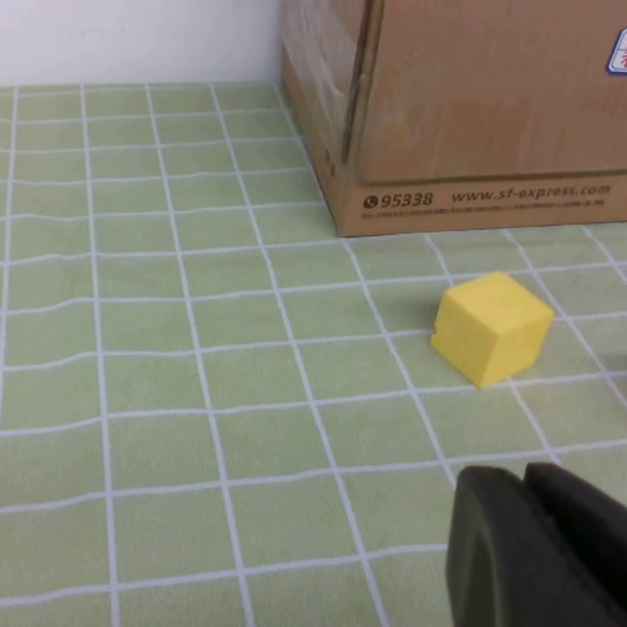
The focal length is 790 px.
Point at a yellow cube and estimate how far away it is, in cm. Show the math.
Position in the image: (493, 328)
Opposite edges: (444, 292), (533, 362)
Apparent size = √((533 − 444)² + (362 − 292)²) = 113 px
Physical size ≈ 5.6 cm
Distance = focal length × physical size / apparent size = 790 × 5.6 / 113 = 39.2 cm
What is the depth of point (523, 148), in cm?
43.0
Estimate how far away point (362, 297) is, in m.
0.429
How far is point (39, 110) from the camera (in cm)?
58.6
